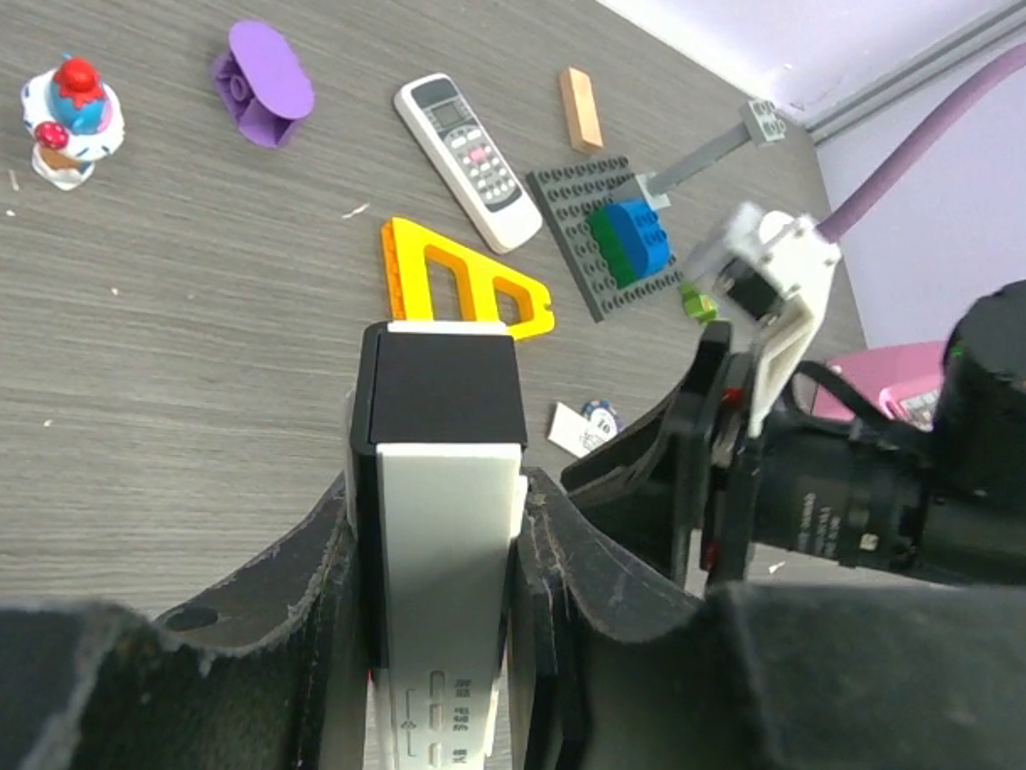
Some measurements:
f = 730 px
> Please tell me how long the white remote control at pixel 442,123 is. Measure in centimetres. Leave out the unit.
13.5
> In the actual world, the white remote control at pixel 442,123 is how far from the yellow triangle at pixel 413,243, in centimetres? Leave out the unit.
10.6
